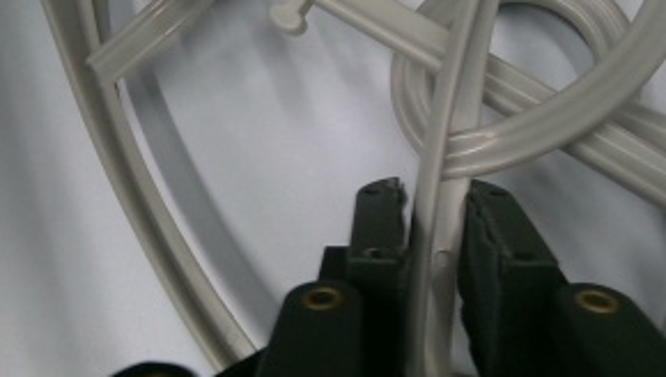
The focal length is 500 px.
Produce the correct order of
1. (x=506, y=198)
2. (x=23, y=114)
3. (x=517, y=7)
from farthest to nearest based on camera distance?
(x=23, y=114) → (x=517, y=7) → (x=506, y=198)

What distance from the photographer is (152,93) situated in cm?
15.8

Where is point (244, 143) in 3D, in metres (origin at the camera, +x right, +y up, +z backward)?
(-0.025, 0.013, -0.148)

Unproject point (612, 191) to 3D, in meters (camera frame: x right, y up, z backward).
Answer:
(0.074, -0.001, -0.125)

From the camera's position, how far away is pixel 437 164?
0.083 metres

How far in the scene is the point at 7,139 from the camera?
0.163m

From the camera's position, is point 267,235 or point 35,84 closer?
point 267,235

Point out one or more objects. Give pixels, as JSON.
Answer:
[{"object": "hanger", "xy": [424, 295]}]

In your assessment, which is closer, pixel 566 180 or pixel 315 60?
pixel 566 180

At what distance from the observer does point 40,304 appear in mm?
147

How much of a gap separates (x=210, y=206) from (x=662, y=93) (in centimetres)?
13.0

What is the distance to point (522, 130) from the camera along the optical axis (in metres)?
0.081

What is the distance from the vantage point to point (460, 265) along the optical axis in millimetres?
87

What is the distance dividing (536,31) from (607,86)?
4.8cm

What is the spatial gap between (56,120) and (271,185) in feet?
0.239

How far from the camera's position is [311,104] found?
5.80 inches

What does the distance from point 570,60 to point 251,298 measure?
11.1cm

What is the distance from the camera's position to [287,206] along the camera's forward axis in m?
0.141
